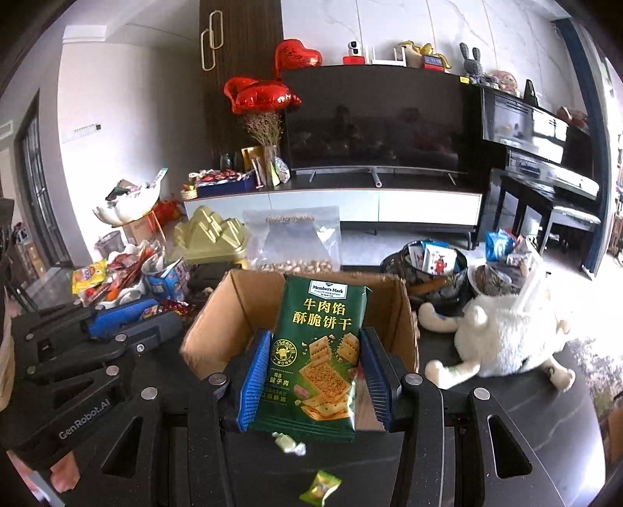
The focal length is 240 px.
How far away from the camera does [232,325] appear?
0.33m

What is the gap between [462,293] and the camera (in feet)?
1.45

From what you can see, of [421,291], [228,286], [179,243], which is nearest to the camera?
[228,286]

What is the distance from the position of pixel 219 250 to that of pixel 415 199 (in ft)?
3.78

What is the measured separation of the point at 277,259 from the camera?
52.0 cm

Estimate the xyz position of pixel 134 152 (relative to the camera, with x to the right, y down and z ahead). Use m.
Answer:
(-1.975, -1.266, 1.831)

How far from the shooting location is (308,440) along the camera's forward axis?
256mm

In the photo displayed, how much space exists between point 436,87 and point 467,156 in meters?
0.53

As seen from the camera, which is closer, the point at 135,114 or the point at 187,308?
the point at 187,308

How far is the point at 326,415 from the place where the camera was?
0.10 m

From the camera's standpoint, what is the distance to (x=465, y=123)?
1.17 m

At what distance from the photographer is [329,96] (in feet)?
4.03

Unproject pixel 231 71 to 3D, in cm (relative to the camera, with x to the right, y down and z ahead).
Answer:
(-60.4, -141.3, 121.2)

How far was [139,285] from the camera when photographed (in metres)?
0.40

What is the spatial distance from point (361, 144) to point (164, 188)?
7.754 feet

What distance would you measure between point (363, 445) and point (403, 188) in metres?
1.28

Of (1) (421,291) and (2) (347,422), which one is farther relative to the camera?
(1) (421,291)
